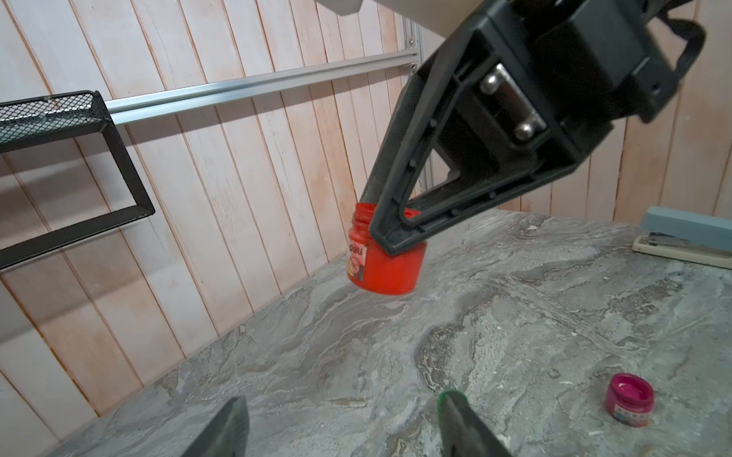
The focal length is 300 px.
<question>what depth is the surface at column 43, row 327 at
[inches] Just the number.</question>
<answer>14.5</answer>
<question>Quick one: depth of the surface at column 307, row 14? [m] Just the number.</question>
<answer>0.594</answer>
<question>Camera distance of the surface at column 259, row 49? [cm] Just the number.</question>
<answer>54.0</answer>
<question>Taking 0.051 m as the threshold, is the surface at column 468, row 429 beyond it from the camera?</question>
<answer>yes</answer>
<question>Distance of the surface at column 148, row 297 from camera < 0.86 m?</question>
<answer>yes</answer>
